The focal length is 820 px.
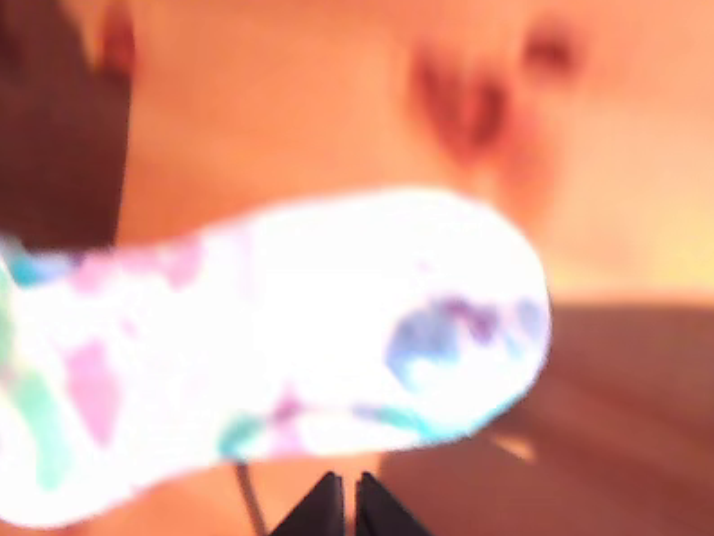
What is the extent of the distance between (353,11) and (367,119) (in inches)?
1.44

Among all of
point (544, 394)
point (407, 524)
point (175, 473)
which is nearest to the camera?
point (407, 524)

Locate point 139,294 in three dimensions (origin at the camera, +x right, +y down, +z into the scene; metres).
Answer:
(-0.069, 0.008, 0.258)

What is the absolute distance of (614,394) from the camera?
202mm

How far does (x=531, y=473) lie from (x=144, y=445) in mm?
117

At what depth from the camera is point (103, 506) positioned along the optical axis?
0.251 metres

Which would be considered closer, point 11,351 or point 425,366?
point 425,366

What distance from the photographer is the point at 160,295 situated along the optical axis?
0.838 feet

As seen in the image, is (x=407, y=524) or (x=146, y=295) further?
(x=146, y=295)

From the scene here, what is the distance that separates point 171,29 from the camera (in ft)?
0.938

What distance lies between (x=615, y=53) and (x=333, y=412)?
0.123 m

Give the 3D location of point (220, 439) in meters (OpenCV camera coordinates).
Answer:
(-0.040, 0.051, 0.238)

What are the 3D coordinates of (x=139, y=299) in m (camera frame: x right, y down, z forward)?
(-0.069, 0.010, 0.257)

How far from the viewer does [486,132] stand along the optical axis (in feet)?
0.764

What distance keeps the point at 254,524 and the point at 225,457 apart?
0.021 meters

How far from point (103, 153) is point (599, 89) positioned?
0.539ft

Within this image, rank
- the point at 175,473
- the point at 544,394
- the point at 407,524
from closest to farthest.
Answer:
the point at 407,524 → the point at 544,394 → the point at 175,473

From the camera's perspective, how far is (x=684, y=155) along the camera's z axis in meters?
0.211

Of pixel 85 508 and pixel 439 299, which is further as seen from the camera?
pixel 85 508

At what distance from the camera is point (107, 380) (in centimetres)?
25.6

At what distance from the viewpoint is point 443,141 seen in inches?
9.33

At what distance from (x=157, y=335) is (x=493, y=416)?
108mm

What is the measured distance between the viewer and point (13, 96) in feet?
1.012
